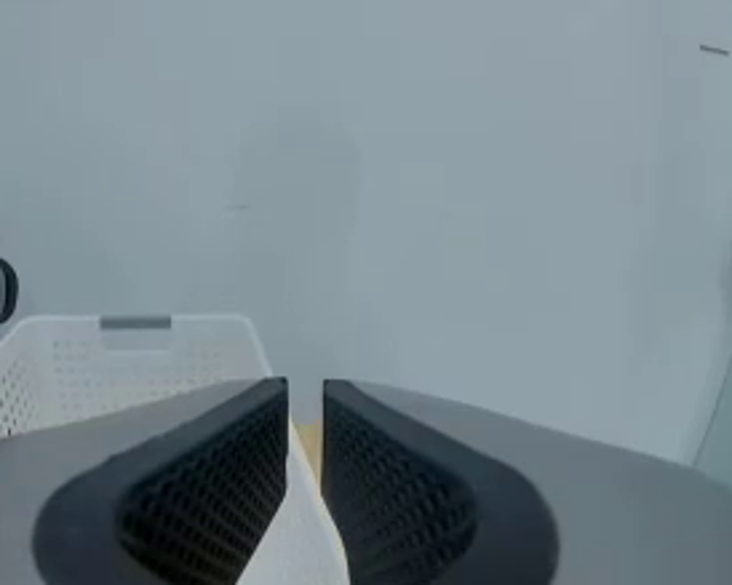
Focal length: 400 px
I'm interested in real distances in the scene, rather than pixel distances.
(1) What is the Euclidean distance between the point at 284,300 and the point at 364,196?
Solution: Approximately 0.302 meters.
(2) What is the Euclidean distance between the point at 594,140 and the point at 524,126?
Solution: Approximately 0.153 meters.
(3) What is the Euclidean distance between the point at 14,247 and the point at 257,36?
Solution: Approximately 0.995 meters.
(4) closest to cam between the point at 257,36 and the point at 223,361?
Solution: The point at 223,361 is closer to the camera.
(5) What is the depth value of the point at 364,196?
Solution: Approximately 0.833 meters.
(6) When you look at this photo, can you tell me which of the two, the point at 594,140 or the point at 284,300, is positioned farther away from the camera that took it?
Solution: The point at 284,300 is more distant.
